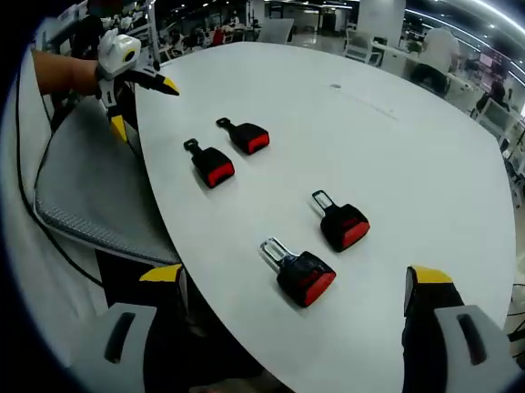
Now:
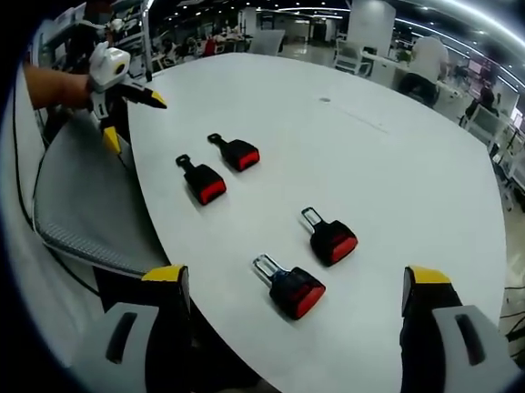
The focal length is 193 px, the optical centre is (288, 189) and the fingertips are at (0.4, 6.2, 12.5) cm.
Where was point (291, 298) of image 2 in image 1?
[299, 284]
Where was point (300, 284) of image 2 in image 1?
[309, 269]
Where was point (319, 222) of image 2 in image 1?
[330, 205]
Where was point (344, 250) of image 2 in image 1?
[355, 235]
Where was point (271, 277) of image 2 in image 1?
[279, 261]
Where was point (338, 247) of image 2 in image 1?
[350, 232]
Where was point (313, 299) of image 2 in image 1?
[322, 286]
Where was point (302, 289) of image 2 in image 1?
[311, 275]
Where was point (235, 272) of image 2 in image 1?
[241, 257]
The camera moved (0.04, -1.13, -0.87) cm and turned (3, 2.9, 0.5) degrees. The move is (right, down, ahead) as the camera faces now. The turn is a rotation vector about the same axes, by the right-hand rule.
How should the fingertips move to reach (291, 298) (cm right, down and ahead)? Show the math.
Match in image 1: (299, 284)
Lens distortion: too large to triangulate
Estimated depth ~ 18.9 cm
Right of the camera ~ 0.3 cm
Down from the camera ~ 12.0 cm
Offset = (right, down, depth) - fingertips = (0.3, 12.0, 18.9) - (0.4, 6.2, 12.5) = (-0.1, 5.8, 6.4) cm
Would the fingertips close on that exact spot? no
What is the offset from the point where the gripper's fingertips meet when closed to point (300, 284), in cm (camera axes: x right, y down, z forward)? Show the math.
Match in image 1: (309, 269)
Lens distortion: small
Corrected for the turn = (309, 269) rotated by (-3, -2.9, -0.5) degrees = (300, 281)
Shift in y = 281 - 284 = -3 px, too small to triangulate
Estimated depth ~ 19.7 cm
Right of the camera ~ 1.4 cm
Down from the camera ~ 10.5 cm
Offset = (right, down, depth) - fingertips = (1.4, 10.5, 19.7) - (0.4, 6.2, 12.5) = (1.0, 4.3, 7.2) cm
Would the fingertips close on that exact spot? no
